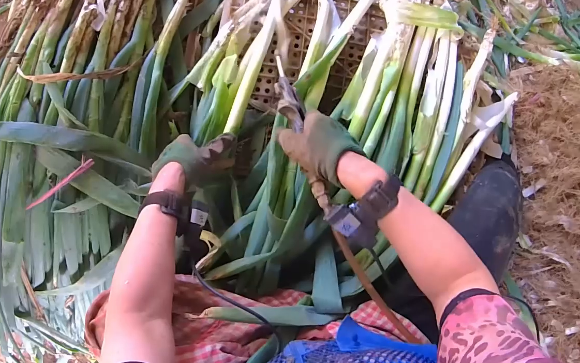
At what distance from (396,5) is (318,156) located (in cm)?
39.2

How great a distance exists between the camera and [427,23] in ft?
1.825

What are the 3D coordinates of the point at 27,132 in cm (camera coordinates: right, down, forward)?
(-43.8, -8.2, 39.6)

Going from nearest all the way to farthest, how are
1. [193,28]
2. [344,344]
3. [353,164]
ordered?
1. [344,344]
2. [353,164]
3. [193,28]

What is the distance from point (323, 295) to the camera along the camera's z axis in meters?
0.451

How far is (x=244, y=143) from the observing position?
570mm

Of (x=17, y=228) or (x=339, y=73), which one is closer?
(x=17, y=228)

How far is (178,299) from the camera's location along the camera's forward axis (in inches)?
15.74

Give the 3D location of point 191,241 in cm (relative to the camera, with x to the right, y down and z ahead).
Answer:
(-13.9, 8.6, 43.2)

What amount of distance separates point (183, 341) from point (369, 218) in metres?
0.283

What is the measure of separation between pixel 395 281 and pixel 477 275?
13.9 cm

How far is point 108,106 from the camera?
0.504 meters

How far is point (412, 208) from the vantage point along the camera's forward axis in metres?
0.351

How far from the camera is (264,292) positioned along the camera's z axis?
525 millimetres

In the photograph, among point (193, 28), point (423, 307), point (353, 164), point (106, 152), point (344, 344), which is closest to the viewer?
point (344, 344)

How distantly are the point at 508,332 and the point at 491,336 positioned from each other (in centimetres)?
1.8

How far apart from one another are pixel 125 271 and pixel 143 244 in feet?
0.132

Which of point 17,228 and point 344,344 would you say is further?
point 17,228

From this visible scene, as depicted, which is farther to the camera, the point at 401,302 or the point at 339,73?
the point at 339,73

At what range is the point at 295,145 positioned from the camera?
40.9 cm

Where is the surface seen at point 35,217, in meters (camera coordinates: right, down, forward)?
(-0.453, 0.067, 0.434)

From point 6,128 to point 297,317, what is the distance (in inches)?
22.60

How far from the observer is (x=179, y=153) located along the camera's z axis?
17.80 inches
